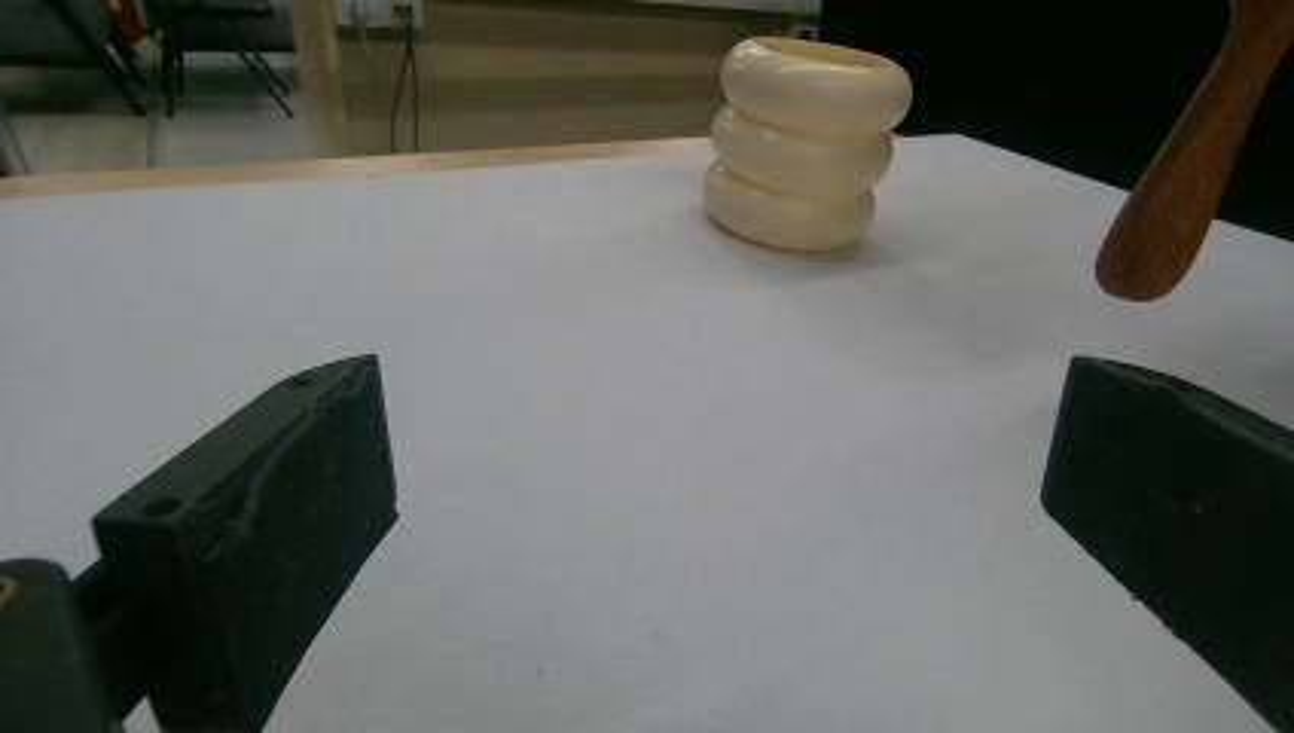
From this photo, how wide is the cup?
Somewhere near 98 millimetres.

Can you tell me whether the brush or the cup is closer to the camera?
I'd say the brush.

